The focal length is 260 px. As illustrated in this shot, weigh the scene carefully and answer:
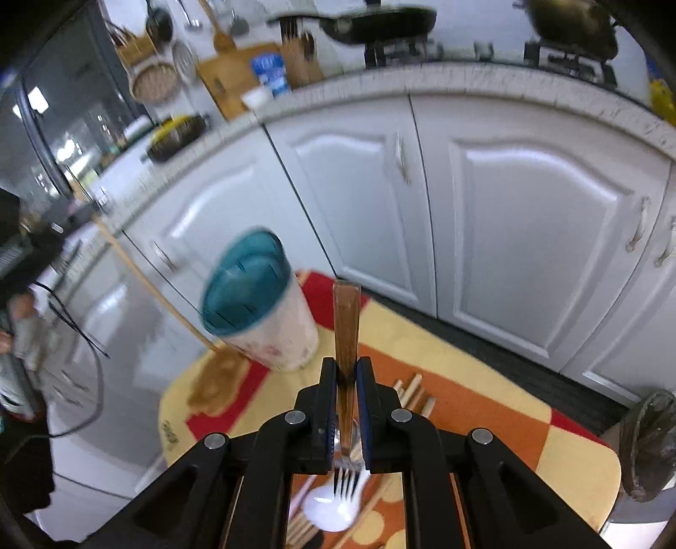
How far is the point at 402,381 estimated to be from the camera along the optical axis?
267 millimetres

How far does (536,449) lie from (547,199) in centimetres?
35.5

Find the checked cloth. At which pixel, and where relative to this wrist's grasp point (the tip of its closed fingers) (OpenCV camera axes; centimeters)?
(486, 406), offset (14.8, 7.2, 9.0)

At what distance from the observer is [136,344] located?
21.63 inches

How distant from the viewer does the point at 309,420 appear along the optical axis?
78mm

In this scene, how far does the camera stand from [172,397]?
35.6 cm

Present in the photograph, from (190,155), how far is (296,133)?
0.877 ft

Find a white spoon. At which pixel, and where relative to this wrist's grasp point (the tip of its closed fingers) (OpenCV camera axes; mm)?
(330, 511), offset (-11, 170, 62)

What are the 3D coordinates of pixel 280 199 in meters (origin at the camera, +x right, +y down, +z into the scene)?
(-0.183, -0.310, 0.746)

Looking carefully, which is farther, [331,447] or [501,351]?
[501,351]

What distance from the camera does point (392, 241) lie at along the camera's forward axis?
2.182 feet

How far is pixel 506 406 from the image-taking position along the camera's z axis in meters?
0.210

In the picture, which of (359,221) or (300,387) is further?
(359,221)

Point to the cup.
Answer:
[262, 304]

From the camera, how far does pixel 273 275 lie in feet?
1.009

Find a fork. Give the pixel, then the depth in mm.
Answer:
[347, 321], 100 mm

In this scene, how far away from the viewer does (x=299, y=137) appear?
55.2 cm

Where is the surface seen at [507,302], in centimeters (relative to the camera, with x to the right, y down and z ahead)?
(39.7, 0.6, 52.8)

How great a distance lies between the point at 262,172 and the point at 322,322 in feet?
1.760

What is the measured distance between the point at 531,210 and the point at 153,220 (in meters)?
0.782

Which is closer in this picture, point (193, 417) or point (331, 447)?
point (331, 447)
